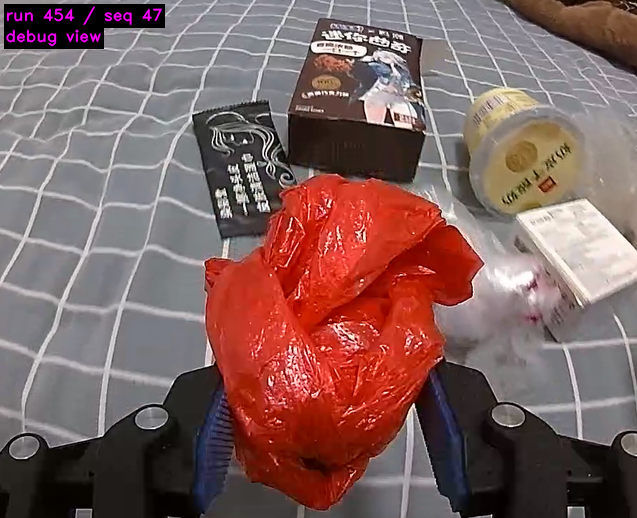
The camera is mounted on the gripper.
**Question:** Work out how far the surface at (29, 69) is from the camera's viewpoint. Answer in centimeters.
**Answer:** 36.1 cm

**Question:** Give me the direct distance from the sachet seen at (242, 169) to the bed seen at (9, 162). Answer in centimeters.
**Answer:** 19.0 cm

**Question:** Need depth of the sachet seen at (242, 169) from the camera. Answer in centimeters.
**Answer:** 29.0 cm

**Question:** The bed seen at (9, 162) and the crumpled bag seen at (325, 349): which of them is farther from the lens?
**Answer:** the bed

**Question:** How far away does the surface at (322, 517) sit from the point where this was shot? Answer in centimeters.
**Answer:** 17.9 cm

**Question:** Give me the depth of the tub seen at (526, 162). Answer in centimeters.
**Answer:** 25.9 cm

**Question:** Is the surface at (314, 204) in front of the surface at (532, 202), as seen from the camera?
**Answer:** yes

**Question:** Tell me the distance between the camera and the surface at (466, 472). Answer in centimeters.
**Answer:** 6.7 cm

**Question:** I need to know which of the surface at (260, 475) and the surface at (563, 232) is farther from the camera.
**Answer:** the surface at (563, 232)

